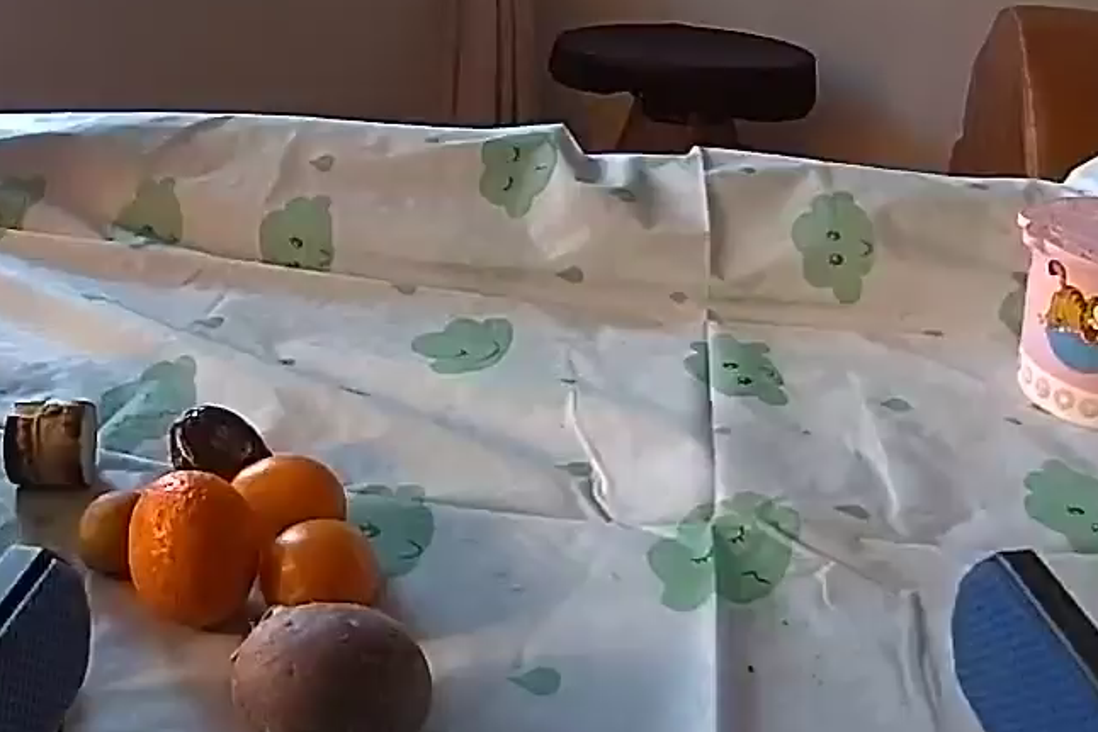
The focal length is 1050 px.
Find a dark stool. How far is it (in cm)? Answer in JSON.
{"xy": [690, 75], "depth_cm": 211.9}
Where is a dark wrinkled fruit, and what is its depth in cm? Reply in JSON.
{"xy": [218, 444], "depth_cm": 35.0}
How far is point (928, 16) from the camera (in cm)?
237.5
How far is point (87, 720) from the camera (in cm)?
24.8
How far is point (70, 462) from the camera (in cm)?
34.2
